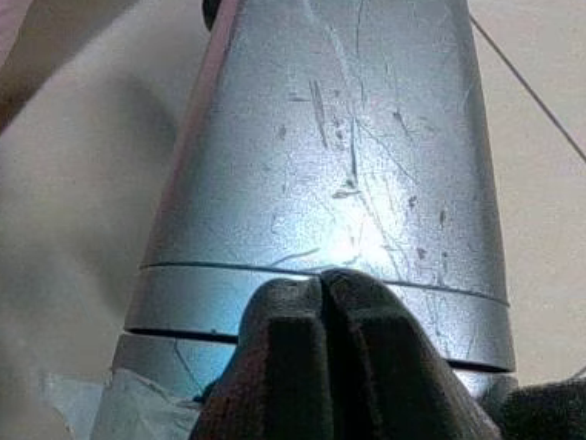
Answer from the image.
Identify whichever of the surface at (365, 239) and the surface at (565, 193) lies farther from the camera. The surface at (565, 193).
Tell me which of the surface at (46, 343) and the surface at (326, 168) is more distant from the lens. The surface at (46, 343).
Give the depth of the surface at (417, 337) relative to the camera. Use cm. ~7.5 centimeters.
